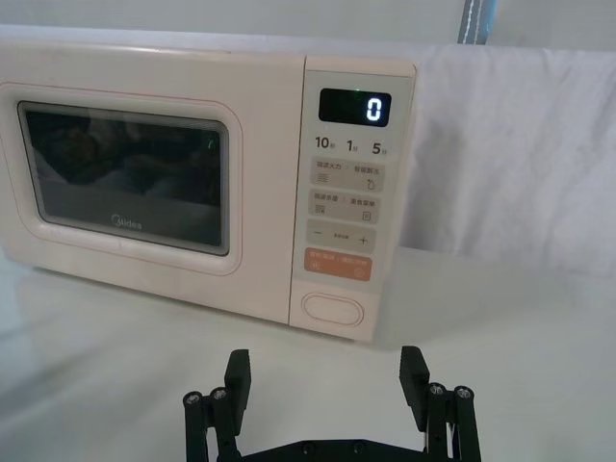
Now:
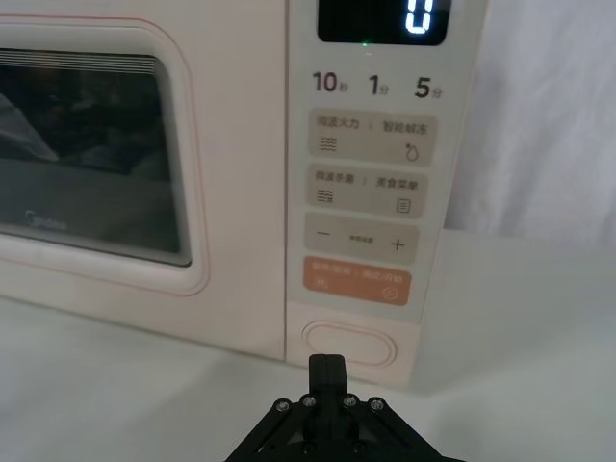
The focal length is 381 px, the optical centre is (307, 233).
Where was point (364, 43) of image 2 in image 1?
[344, 123]
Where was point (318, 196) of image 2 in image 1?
[315, 209]
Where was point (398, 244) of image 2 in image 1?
[364, 240]
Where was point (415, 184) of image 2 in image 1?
[373, 203]
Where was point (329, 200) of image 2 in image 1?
[322, 211]
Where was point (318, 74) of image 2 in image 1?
[318, 138]
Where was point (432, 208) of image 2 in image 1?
[383, 217]
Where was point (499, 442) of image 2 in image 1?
[430, 378]
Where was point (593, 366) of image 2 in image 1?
[505, 340]
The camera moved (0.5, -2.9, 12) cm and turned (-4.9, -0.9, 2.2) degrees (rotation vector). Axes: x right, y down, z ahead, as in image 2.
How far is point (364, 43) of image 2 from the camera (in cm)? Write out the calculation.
Match in image 1: (344, 123)
Lens distortion: small
Corrected for the turn = (344, 123) rotated by (4.9, 0.9, -2.2) degrees = (346, 85)
Disparity in y = 85 - 43 = 42 px
Pixels from centre = 85 - 233 = -148 px
Depth = (focal length * move down - pixels from centre * move ahead) / disparity = (381 * (-2.9) - (-148) * 12) / 42 = (-1104.9 - (-1776)) / 42 = 671.1 / 42 = 16.0 cm
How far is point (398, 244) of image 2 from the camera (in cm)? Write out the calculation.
Match in image 1: (364, 240)
Lens distortion: small
Corrected for the turn = (364, 240) rotated by (4.9, 0.9, -2.2) degrees = (370, 205)
Disparity in y = 205 - 244 = -39 px
Pixels from centre = 205 - 233 = -28 px
Depth = (focal length * move down - pixels from centre * move ahead) / disparity = (381 * (-2.9) - (-28) * 12) / (-39) = (-1104.9 - (-336)) / (-39) = -768.9 / (-39) = 19.7 cm
